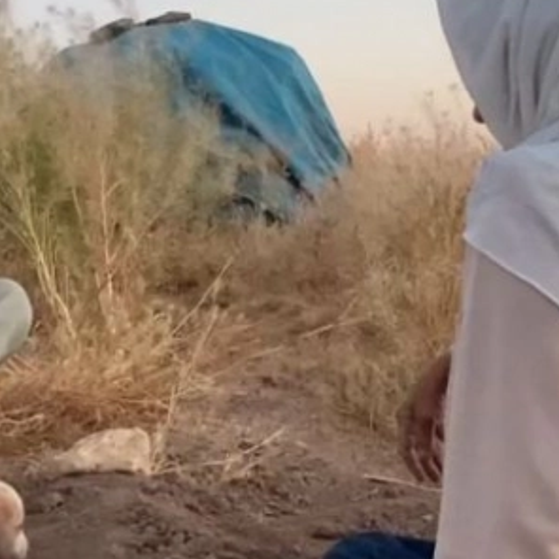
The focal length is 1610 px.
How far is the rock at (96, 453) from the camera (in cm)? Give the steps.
Endpoints: (51, 457), (154, 456)
True size ≈ 25.7 cm
Apparent size = √((154 - 51)² + (457 - 456)²) = 103 px
Depth = focal length · true size / apparent size = 1610 · 25.7 / 103 = 401.7 cm
